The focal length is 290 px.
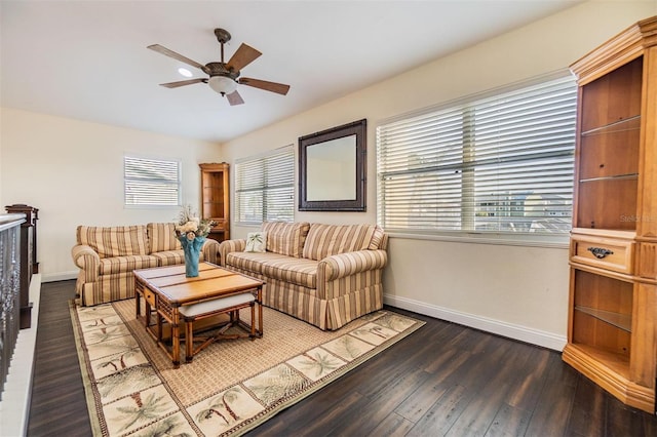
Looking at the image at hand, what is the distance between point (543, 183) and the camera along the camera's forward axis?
2.37 meters

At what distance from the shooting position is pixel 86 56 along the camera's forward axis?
276 cm

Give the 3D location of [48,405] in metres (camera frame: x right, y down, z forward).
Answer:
(-1.59, 1.07, 1.63)

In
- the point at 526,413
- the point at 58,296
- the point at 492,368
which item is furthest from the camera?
the point at 58,296

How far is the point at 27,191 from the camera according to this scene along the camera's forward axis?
431cm

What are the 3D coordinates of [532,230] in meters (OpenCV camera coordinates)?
(1.71, 0.10, 2.41)

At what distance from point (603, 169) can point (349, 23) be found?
7.19 feet

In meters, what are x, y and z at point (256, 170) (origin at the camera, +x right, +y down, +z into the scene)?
(-1.38, -0.91, 5.46)

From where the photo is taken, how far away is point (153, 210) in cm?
546

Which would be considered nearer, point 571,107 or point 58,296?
point 571,107

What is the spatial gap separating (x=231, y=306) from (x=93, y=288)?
2.27 metres

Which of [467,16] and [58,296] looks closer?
[467,16]

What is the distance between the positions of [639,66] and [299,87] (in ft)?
9.72

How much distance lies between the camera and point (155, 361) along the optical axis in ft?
7.01

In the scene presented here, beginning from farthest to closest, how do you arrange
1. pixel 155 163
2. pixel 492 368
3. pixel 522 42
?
pixel 155 163 → pixel 522 42 → pixel 492 368

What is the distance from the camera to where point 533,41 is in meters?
2.37

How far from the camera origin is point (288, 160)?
187 inches

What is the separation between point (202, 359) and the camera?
2.16 metres

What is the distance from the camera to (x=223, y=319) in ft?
9.45

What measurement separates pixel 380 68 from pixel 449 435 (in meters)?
3.15

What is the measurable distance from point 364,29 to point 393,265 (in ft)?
7.75

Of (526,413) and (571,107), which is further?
(571,107)

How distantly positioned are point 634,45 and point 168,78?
3.93 meters
